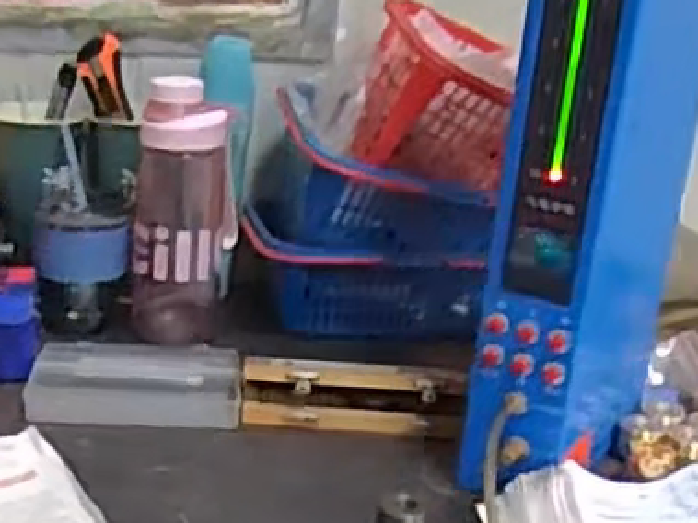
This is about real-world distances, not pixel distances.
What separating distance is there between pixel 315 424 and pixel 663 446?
0.767 feet

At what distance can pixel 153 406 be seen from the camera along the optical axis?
82.7 cm

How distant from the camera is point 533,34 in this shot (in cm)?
68.3

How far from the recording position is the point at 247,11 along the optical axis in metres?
1.06

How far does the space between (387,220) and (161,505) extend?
32.1cm

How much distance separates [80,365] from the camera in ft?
2.83

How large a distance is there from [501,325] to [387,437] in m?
0.14

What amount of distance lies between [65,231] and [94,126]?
122 millimetres

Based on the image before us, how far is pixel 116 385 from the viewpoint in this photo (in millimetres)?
844

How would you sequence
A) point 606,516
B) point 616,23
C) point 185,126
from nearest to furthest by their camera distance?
point 616,23, point 606,516, point 185,126

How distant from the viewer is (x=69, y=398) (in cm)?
81.7

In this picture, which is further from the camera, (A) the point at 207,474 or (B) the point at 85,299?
(B) the point at 85,299

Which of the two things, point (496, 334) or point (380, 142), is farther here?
point (380, 142)

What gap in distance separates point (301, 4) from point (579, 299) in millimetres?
462

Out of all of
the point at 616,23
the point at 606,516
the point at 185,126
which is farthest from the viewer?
the point at 185,126

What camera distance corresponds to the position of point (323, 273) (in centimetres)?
100.5

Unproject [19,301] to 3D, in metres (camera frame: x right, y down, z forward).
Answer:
(-0.246, 0.029, 0.849)

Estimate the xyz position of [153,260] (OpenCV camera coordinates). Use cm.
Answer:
(-15.6, -0.1, 91.9)

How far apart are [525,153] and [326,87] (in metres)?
0.33

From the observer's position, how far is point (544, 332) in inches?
28.29

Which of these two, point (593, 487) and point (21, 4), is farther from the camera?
point (21, 4)

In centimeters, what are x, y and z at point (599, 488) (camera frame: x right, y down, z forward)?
(15.9, 14.6, 76.4)

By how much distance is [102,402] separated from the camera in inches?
32.34
